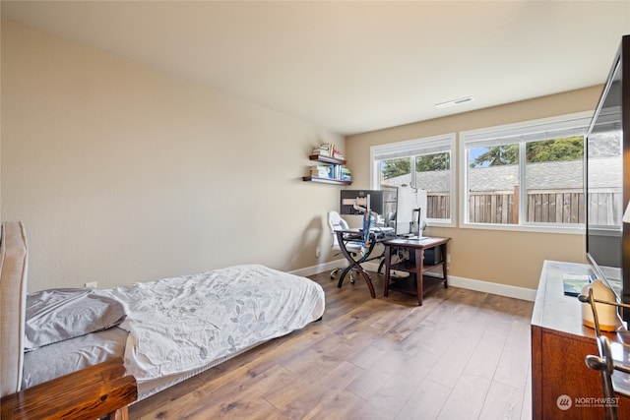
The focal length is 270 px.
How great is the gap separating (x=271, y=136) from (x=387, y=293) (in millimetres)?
2469

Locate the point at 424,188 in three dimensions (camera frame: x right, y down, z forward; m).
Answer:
(1.64, -0.32, 4.01)

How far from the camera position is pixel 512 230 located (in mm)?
3232

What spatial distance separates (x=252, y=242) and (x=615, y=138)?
309cm

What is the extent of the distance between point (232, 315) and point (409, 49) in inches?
95.7

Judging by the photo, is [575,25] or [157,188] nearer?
[575,25]

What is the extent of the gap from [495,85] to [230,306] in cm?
323

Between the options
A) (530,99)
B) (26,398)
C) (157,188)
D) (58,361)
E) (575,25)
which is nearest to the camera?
(26,398)

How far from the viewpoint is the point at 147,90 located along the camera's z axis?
2.48 m

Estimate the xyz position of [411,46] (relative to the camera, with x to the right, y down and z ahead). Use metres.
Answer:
(0.75, -1.27, 2.09)

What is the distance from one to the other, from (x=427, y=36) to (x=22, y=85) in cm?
292

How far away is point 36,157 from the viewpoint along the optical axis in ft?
6.41

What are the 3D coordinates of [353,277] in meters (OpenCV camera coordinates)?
(0.57, 0.99, 3.92)

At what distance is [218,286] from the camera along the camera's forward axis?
224 centimetres

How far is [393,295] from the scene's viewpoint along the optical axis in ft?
10.7

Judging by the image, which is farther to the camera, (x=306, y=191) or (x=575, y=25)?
(x=306, y=191)

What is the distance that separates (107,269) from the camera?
2.27m

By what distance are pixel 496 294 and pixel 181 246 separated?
366 cm

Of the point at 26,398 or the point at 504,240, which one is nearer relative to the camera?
the point at 26,398

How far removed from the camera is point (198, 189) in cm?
284

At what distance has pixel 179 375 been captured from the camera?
1.66m

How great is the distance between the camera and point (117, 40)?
2.08 metres

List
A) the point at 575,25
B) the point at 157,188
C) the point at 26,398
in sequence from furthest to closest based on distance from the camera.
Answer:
the point at 157,188, the point at 575,25, the point at 26,398
